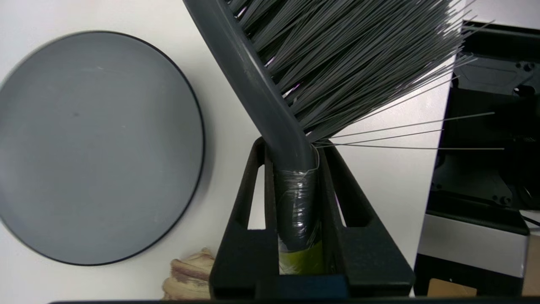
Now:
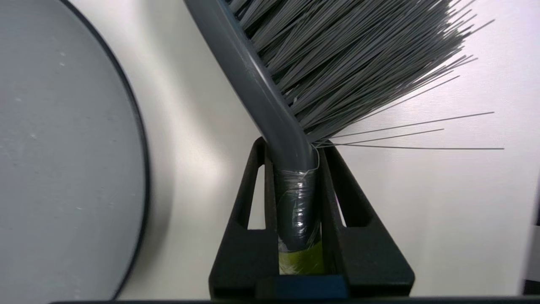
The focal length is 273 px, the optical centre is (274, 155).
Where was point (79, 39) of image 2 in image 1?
[175, 79]
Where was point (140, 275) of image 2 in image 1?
[189, 214]
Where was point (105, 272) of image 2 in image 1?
[172, 207]
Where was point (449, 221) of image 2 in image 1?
[373, 194]
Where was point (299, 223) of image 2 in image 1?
moved
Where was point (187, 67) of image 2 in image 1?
[228, 96]
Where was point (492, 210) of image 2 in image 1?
[400, 189]
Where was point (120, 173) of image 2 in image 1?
[186, 152]
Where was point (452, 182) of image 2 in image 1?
[376, 171]
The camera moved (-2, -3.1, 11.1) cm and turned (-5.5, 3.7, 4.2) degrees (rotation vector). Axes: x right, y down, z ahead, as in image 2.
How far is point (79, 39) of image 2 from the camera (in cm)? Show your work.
In image 1: (175, 79)
Lens distortion: small
With the camera's turn undone = (175, 79) rotated by (5.5, -3.7, -4.2) degrees = (144, 56)
Parallax in x = 144 - 79 = 65 px
Pixels from centre = 144 - 274 = -130 px
Depth = (focal length * move right - pixels from centre * move ahead) / parallax = (273 * (-2) - (-130) * 11.1) / 65 = (-546 - (-1443)) / 65 = 897 / 65 = 13.8 cm
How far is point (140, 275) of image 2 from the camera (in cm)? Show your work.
In image 1: (189, 214)
Lens distortion: small
With the camera's turn undone = (189, 214) rotated by (5.5, -3.7, -4.2) degrees = (175, 195)
Parallax in y = 195 - 275 = -80 px
Pixels from centre = 195 - 155 = 40 px
Depth = (focal length * move down - pixels from centre * move ahead) / parallax = (273 * (-3.1) - 40 * 11.1) / (-80) = (-846.3 - 444) / (-80) = -1290.3 / (-80) = 16.1 cm
